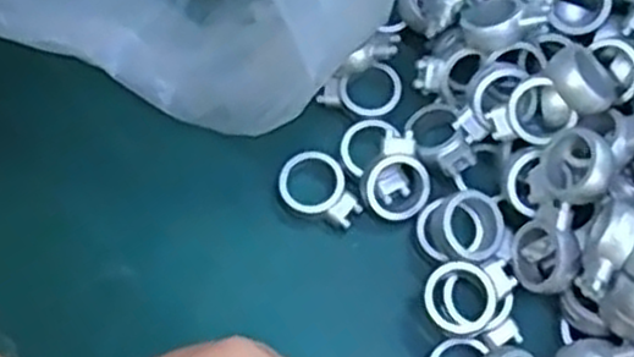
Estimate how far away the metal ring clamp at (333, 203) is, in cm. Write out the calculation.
Opposite edges: (277, 177), (362, 208)
Physical size ≈ 3.5 cm
Size in pixels = √((362 - 277)² + (208 - 177)²) = 90 px
Focal length ≈ 870 px
Depth = focal length × physical size / size in pixels = 870 × 3.5 / 90 = 33.8 cm
